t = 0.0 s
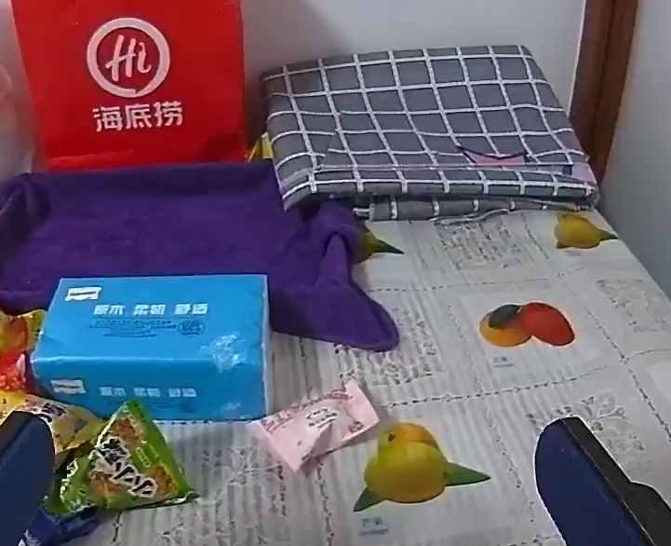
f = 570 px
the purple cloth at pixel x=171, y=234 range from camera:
20.9 inches
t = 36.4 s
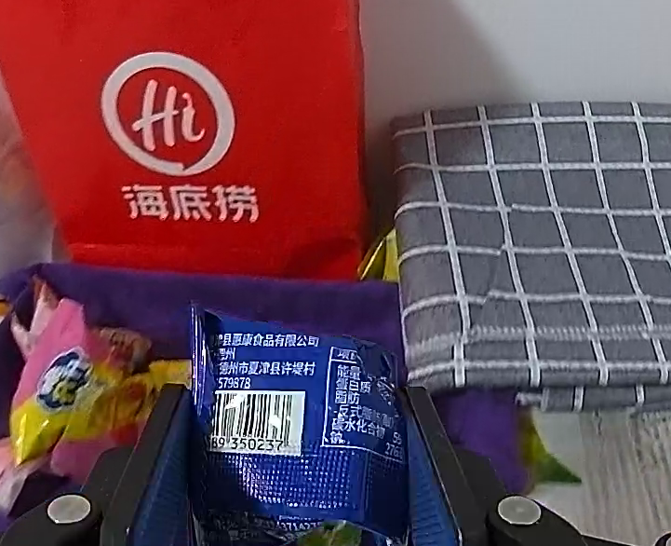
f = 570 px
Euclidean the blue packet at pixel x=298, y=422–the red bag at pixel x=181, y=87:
10.2 inches
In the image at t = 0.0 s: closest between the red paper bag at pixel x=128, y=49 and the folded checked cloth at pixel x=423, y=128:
the red paper bag
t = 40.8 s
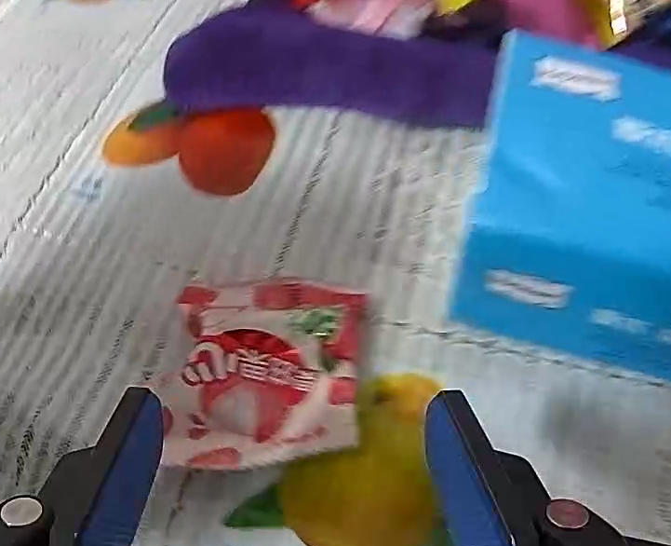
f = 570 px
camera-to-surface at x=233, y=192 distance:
9.0 inches
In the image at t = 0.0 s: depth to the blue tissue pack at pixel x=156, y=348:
13.4 inches
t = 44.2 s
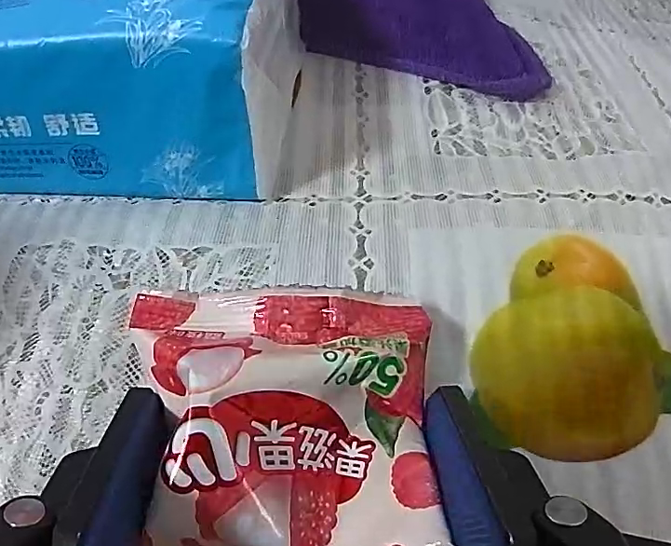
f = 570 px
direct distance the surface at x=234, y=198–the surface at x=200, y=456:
3.5 inches
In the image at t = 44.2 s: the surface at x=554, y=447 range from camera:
4.7 inches
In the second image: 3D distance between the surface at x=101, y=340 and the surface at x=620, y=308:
12.3 inches
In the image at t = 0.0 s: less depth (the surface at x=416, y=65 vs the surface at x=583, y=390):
the surface at x=583, y=390
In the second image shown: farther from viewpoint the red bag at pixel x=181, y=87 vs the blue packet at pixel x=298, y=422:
the red bag
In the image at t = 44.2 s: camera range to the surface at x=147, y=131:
5.8 inches
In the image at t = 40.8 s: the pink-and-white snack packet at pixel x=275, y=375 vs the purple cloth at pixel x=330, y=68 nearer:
the pink-and-white snack packet
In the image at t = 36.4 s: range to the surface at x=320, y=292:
15.0 inches
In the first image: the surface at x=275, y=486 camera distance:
13.0 inches
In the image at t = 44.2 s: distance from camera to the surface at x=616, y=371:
5.1 inches
